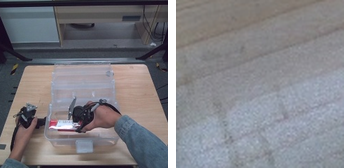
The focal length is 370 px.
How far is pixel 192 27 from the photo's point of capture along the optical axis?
11.1cm

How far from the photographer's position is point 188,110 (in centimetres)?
10.3

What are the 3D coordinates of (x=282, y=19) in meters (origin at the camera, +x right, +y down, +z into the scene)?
(0.007, -0.020, 0.112)

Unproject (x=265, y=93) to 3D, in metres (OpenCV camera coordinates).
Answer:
(0.002, 0.002, 0.104)

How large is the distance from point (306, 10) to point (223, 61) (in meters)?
0.030

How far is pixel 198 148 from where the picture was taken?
99 millimetres

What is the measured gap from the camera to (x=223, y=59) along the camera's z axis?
4.23 inches

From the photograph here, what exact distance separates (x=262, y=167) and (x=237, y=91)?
0.071 feet

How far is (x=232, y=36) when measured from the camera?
11.0cm

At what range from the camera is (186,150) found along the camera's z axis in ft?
0.325

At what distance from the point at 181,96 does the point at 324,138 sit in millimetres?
41

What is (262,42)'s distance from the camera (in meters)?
0.109

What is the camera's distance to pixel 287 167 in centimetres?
9.7

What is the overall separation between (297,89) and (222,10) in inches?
1.36

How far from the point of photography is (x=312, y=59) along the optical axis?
0.107 meters

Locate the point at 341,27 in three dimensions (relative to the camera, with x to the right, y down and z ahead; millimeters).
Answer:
(25, -17, 110)
